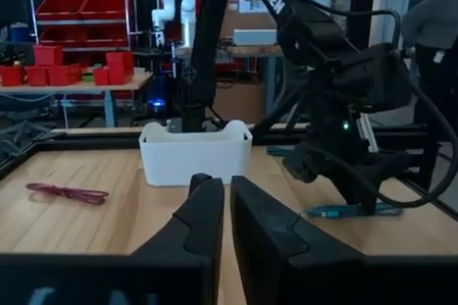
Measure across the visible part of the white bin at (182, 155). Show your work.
Real size: about 18.2 cm
Edge pixels: (141, 154), (249, 152)
Apparent size = sqrt((249 - 141)^2 + (154 - 152)^2) = 108 px
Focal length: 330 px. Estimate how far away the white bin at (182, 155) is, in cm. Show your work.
Depth = focal length * real size / apparent size = 330 * 18.2 / 108 = 55.6 cm
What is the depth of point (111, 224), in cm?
46.0
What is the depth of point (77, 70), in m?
2.448
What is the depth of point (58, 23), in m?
3.898
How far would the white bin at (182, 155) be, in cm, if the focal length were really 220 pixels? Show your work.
Depth = focal length * real size / apparent size = 220 * 18.2 / 108 = 37.1 cm
